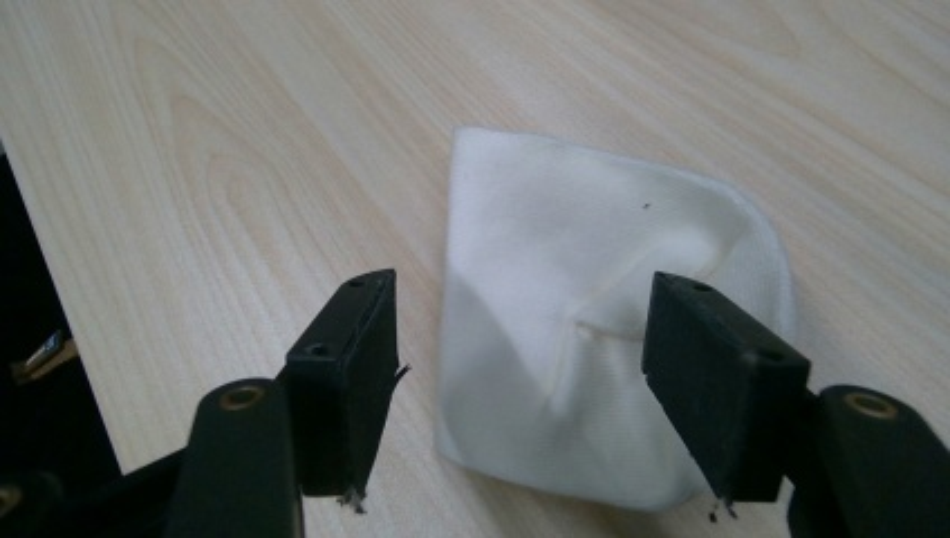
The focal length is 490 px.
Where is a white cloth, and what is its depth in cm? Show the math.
Location: (574, 218)
Edge pixels: (572, 494), (638, 162)
Span in the image = √((638 − 572)² + (494 − 162)²) = 338 px
Real span ≈ 7.8 cm
Distance = focal length × real span ÷ span in the image = 490 × 7.8 ÷ 338 = 11.3 cm
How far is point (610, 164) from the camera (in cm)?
11.9
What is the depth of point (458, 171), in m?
0.13
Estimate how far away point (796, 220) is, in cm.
13.4
